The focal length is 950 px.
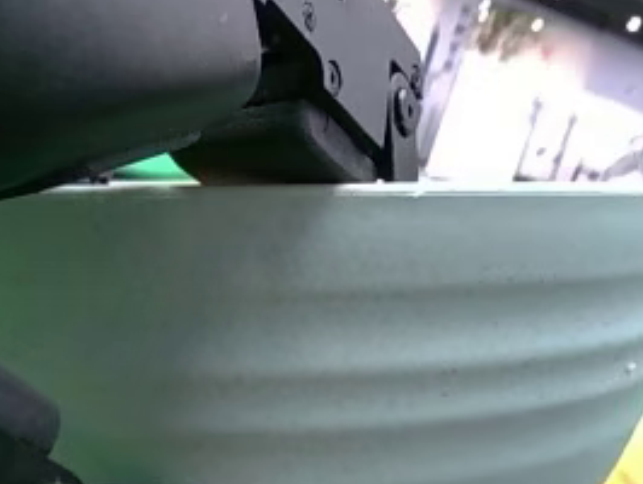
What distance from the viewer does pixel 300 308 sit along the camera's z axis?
0.14 metres

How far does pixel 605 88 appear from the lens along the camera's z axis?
581.1 cm

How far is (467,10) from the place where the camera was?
5.78 meters

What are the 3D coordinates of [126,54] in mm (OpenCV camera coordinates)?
(-18, -17, 90)

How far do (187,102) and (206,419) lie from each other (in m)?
0.06

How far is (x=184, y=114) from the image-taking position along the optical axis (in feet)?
0.32

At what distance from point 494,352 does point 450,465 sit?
0.073ft

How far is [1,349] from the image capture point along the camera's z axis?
5.50 inches

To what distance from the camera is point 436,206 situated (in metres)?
0.14

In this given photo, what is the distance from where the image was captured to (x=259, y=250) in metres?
0.13

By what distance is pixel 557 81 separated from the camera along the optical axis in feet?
19.06

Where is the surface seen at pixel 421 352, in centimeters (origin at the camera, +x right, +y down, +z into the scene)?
(1.5, 1.7, 14.3)

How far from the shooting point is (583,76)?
5799mm

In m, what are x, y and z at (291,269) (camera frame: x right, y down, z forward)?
(-0.004, 0.004, 0.134)

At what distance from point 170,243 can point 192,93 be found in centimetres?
4.0

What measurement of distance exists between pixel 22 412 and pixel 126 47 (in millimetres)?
45
